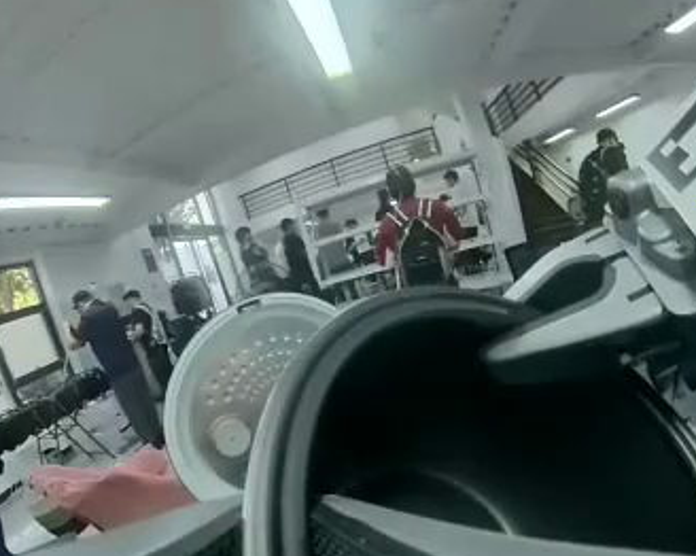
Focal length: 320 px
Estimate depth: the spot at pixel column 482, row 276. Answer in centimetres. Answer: 347.7 centimetres
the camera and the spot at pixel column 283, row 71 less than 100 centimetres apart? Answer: no
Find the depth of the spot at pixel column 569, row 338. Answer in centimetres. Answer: 14.8 centimetres
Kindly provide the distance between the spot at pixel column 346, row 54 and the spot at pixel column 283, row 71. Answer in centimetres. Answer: 77.6 centimetres
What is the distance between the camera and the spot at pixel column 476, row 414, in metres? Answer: 0.169 metres
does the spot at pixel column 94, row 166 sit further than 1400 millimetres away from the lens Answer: yes
